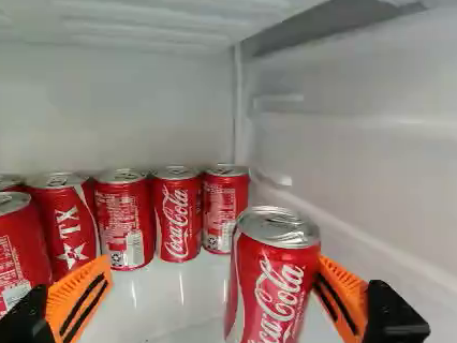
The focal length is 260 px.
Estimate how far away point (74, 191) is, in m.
0.241
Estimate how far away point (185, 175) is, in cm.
28.1
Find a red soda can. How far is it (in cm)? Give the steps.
Position in the image: (177, 185)
Edge pixels: (155, 214), (201, 213)
Size in pixels = sqrt((201 - 155)^2 + (214 - 213)^2) = 46 px
Actual size ≈ 5.1 cm
Distance = focal length * actual size / size in pixels = 260 * 5.1 / 46 = 28.8 cm
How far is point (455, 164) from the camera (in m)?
0.138
